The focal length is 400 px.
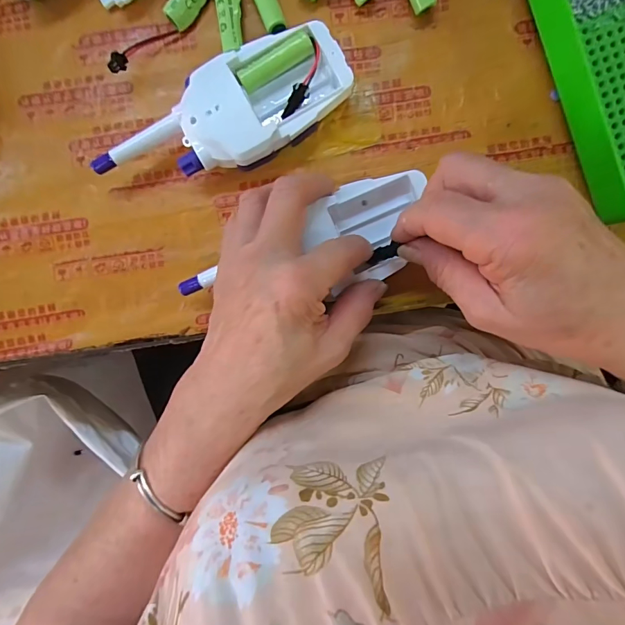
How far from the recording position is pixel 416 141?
0.904 ft

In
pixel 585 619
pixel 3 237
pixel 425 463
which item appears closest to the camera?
pixel 585 619

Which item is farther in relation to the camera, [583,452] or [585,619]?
[583,452]

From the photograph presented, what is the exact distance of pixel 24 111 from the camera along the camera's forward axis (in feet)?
0.92

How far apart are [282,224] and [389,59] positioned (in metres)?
0.16

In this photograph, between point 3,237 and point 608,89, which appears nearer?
point 608,89

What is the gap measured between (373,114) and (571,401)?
0.696 feet

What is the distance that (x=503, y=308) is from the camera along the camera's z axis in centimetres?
18.9

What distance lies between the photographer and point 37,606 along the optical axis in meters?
0.24

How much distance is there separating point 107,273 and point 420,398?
0.23m

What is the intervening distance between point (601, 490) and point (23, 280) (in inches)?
13.88

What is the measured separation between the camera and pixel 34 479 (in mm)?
575

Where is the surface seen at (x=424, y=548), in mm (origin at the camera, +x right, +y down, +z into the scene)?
(41, 85, 146)

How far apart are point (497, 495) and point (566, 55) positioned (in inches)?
10.03

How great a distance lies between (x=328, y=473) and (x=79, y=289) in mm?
222

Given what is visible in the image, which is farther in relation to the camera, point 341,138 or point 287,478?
point 341,138

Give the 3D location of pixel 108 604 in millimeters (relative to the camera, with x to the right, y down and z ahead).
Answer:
(-112, 161, 222)

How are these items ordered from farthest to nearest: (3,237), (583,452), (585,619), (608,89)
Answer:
1. (3,237)
2. (608,89)
3. (583,452)
4. (585,619)

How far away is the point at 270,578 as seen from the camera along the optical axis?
0.15 m

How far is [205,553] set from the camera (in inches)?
6.47

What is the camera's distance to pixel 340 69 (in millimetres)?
251

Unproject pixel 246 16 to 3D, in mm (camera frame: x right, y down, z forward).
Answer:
(-45, -201, 274)

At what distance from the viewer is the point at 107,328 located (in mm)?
287
